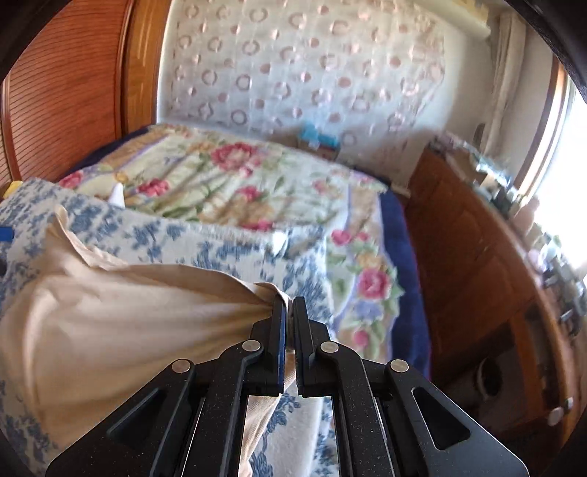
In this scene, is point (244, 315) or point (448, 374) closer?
point (244, 315)

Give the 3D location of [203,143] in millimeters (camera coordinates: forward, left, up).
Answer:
(1006, 420, 503)

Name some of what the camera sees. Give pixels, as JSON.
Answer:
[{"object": "wooden wardrobe", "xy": [66, 92]}, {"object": "cream garment", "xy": [128, 323]}]

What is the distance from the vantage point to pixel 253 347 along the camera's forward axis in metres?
0.078

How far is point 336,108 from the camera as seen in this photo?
58.70 inches

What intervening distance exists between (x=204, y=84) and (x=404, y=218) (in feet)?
5.946

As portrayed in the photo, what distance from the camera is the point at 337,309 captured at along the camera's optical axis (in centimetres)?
51.4

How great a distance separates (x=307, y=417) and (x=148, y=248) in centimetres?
21.4

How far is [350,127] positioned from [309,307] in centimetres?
172.1

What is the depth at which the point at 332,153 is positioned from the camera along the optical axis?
1.501 meters

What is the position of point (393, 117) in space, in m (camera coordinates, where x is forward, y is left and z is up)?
(1.391, -0.806, 0.951)

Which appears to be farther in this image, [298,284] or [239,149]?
[239,149]

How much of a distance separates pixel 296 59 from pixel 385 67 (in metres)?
0.656

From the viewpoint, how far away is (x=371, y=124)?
148.5cm

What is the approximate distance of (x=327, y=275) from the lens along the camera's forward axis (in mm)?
586

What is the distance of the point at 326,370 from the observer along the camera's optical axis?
7.1 centimetres

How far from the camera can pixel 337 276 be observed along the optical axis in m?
0.594
